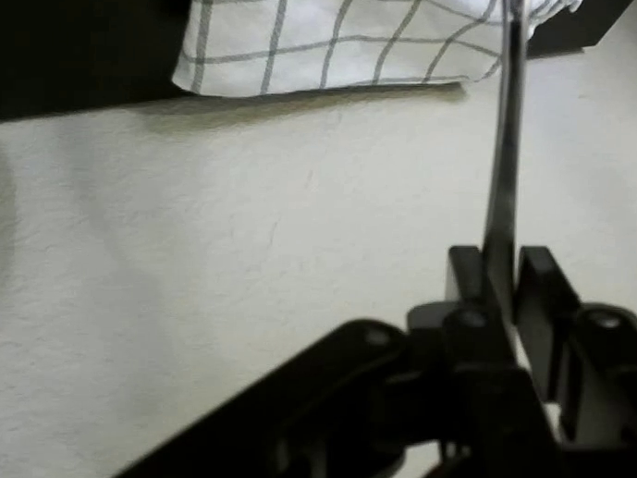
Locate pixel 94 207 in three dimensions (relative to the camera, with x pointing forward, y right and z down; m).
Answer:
(0.378, -0.120, -0.017)

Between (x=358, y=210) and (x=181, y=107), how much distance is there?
0.123 metres

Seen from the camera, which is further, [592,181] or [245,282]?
[592,181]

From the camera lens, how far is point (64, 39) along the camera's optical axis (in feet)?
1.114

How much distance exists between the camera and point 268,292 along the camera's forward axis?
378mm

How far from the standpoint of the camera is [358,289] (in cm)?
39.1

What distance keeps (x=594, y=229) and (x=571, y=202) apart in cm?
2.3

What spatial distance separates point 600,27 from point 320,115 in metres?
0.224

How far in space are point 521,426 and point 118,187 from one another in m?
0.331

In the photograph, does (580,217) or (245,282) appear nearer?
(245,282)

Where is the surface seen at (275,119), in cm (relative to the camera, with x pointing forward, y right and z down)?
(42.6, -2.7, -7.5)

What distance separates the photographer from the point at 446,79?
438 mm

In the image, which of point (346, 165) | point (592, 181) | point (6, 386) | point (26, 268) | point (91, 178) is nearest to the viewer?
point (6, 386)

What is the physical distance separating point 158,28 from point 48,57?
0.055 meters

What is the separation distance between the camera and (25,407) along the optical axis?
0.329 m

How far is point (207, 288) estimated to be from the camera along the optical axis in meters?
0.372

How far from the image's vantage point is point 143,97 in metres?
0.401

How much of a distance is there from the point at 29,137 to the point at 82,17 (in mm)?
90

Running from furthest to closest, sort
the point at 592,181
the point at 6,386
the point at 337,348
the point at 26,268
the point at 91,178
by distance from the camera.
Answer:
the point at 592,181
the point at 91,178
the point at 26,268
the point at 6,386
the point at 337,348

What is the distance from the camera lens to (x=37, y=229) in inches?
14.43

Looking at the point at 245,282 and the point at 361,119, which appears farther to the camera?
the point at 361,119

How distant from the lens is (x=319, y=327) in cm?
37.6

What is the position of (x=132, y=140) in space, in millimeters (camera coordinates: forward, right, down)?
(399, -106, -57)
